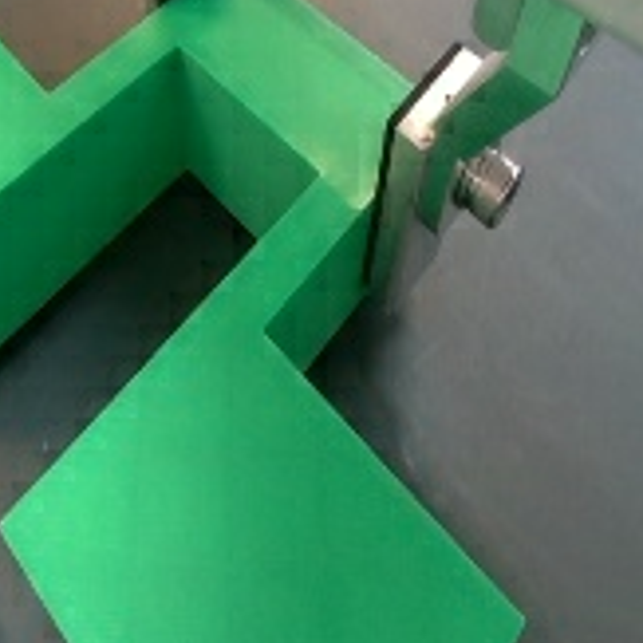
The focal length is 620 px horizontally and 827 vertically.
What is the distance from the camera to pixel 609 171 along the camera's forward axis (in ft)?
0.573

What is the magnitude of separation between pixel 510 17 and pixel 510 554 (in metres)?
0.078

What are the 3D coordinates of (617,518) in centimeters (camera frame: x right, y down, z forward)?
(6.1, 3.1, 13.6)

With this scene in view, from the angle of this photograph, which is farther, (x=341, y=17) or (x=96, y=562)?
(x=341, y=17)

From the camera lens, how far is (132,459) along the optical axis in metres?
0.099

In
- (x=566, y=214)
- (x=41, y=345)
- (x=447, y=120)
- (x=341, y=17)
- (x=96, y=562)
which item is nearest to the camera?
(x=96, y=562)

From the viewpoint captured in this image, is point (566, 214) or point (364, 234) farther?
point (566, 214)

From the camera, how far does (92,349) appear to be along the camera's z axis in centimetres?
13.5

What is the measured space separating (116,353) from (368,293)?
0.060 m

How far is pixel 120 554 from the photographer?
9.3cm

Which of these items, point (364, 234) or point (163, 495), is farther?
point (364, 234)

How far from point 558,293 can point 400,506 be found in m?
0.076

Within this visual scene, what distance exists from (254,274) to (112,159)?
0.052 metres

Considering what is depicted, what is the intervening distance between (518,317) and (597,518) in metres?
0.037

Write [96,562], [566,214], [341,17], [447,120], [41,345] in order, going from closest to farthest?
[96,562] < [447,120] < [41,345] < [566,214] < [341,17]

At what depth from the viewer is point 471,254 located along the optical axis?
15.8cm

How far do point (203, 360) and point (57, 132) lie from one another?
0.056 meters

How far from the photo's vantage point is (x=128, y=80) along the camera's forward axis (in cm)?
13.8

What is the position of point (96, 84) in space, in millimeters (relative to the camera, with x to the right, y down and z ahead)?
(-52, -41, 137)

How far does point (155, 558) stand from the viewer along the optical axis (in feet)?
0.305

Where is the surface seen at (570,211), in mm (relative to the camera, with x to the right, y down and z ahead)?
(64, -22, 168)

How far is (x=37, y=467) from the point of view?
12.3cm

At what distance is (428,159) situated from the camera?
0.380 ft
